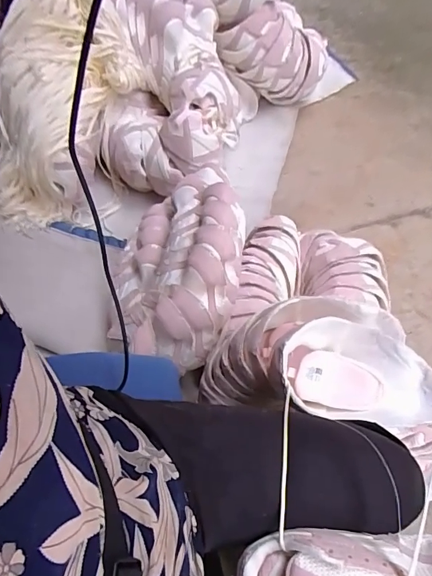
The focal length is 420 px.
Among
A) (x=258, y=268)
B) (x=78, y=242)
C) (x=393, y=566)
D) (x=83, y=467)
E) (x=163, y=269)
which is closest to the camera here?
(x=83, y=467)

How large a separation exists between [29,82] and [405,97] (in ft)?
3.290

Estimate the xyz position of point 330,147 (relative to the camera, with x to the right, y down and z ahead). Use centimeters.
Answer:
(30.1, -34.1, 125.5)

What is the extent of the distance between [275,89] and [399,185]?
0.412 meters

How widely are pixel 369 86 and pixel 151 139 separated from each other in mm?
695

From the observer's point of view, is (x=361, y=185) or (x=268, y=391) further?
(x=361, y=185)

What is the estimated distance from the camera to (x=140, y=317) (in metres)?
0.683

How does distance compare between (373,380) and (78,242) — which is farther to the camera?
(78,242)

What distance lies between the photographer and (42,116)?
3.293ft

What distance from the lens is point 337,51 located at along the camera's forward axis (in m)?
1.493

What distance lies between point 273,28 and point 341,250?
0.618 meters

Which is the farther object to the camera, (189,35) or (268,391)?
(189,35)

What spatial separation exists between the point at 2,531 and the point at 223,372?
0.459 m

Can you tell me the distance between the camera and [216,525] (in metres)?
0.360

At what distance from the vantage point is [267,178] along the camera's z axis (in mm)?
1185

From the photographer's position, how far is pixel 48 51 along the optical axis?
102.5cm

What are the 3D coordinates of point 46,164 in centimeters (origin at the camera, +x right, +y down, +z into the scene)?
(-38.0, -25.1, 101.8)

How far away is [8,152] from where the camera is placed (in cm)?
106.5

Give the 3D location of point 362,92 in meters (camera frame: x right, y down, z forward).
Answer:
(0.413, -0.517, 1.390)

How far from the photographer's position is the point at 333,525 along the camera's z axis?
378 millimetres

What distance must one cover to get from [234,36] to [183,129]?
328 mm

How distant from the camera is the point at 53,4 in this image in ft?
3.392

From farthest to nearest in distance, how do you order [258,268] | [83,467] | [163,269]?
[258,268] > [163,269] > [83,467]
